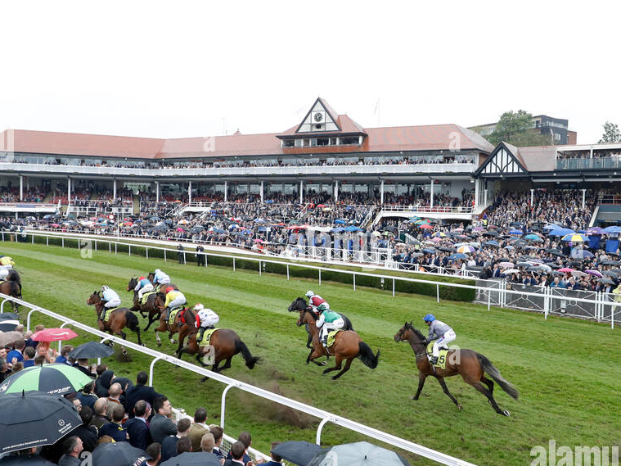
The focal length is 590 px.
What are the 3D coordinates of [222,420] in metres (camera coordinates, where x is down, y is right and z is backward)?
(2.01, -0.94, -6.19)

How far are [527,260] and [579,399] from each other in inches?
481

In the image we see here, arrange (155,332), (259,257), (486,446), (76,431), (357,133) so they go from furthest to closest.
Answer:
(357,133) → (259,257) → (155,332) → (486,446) → (76,431)

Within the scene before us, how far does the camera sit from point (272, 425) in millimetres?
7838

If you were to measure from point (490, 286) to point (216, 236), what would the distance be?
18058 millimetres

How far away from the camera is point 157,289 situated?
12.6 metres

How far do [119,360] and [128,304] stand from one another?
595cm

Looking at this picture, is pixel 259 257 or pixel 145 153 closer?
pixel 259 257

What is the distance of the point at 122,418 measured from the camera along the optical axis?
218 inches

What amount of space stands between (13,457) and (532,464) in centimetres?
560

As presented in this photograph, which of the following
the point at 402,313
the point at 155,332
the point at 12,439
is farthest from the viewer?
the point at 402,313

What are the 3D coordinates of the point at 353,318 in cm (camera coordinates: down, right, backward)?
(220, 111, -1482)

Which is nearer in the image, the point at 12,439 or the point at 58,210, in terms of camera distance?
the point at 12,439

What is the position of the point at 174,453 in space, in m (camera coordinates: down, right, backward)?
(1.91, -1.18, -4.99)

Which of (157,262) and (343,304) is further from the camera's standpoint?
(157,262)

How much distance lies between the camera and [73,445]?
452 centimetres

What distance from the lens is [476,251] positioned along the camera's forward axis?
23.6m

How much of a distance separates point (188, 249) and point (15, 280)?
1305 cm

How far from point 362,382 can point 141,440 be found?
4.98 m

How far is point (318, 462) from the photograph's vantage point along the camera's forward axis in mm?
4171

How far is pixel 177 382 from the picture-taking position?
377 inches

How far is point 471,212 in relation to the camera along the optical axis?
1453 inches

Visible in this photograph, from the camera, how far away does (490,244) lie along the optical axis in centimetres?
2595
